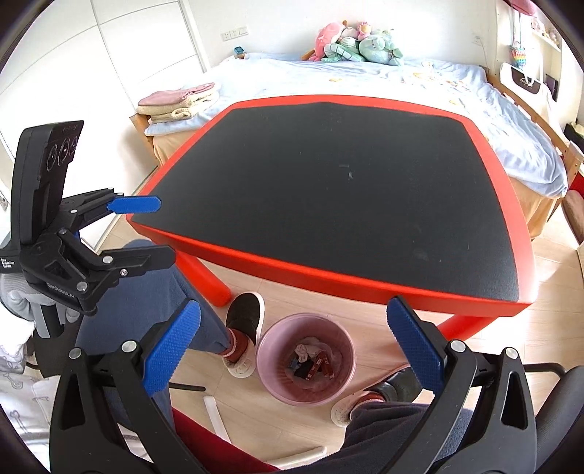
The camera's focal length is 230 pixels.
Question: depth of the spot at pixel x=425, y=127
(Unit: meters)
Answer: Its depth is about 0.373 m.

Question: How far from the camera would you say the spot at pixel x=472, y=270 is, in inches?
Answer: 7.6 in or so.

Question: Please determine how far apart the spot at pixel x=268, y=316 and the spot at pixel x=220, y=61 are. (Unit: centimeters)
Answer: Approximately 206.8 cm.

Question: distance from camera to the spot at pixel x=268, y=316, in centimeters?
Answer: Somewhere near 69.0 cm.

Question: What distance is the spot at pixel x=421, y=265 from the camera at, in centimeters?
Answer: About 21.3 cm.

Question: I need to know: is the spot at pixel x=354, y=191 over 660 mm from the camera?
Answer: no

